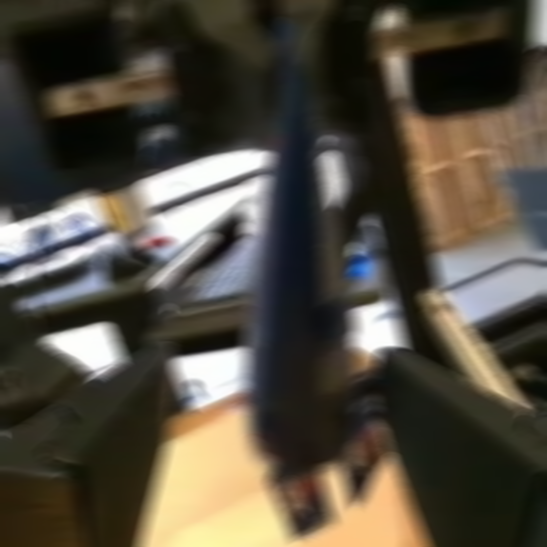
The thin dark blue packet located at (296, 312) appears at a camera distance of 11 cm.
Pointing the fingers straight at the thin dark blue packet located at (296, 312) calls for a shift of 1 cm to the right and 1 cm up.
